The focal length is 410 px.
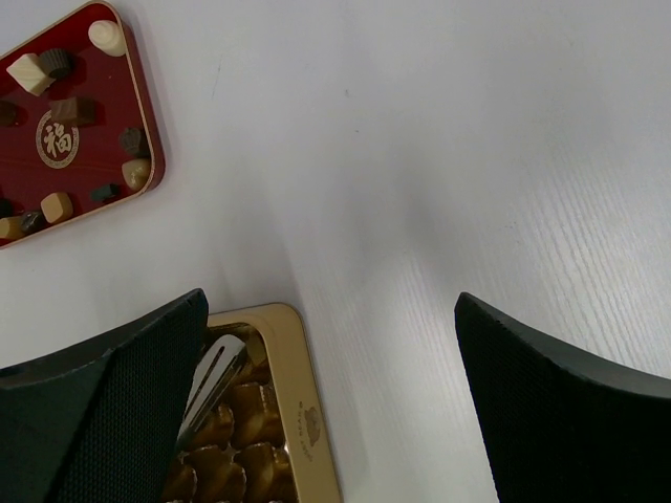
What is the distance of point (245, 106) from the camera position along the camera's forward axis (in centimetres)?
31.8

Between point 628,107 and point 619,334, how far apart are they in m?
0.136

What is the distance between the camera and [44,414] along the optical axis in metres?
0.067

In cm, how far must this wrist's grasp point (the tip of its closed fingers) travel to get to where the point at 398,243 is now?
14.8

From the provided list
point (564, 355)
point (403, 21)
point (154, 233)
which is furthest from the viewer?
point (154, 233)

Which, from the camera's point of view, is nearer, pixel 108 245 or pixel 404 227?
pixel 404 227

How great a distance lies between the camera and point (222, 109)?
0.325m

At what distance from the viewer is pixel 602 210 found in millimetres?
247

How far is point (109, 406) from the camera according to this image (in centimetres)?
8.6

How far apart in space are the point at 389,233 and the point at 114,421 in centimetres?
22.4

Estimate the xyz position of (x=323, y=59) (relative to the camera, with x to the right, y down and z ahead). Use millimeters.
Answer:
(-10, -139, 295)

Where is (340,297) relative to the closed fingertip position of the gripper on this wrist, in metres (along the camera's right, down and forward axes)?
(0.005, 0.016, 0.156)

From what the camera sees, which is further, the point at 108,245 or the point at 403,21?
the point at 108,245

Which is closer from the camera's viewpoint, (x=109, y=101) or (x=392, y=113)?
(x=392, y=113)

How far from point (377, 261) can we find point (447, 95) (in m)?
0.121

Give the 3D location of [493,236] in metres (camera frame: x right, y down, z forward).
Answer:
(0.102, -0.010, 0.268)

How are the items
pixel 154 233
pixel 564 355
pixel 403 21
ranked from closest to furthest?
1. pixel 564 355
2. pixel 403 21
3. pixel 154 233

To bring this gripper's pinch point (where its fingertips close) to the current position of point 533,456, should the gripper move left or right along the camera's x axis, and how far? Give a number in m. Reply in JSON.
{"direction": "right", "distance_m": 0.046}

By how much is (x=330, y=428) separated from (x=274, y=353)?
0.299 feet

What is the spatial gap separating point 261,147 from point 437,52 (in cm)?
14.3

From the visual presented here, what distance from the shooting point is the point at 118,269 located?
37.1cm

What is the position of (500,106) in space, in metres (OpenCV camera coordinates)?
(0.105, -0.092, 0.261)

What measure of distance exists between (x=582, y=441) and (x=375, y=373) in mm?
236

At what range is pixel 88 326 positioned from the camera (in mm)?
388

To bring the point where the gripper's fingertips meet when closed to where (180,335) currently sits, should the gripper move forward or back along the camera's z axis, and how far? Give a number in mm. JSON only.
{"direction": "back", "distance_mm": 25}

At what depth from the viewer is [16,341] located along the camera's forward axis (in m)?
0.422

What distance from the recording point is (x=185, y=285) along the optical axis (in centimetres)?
34.9
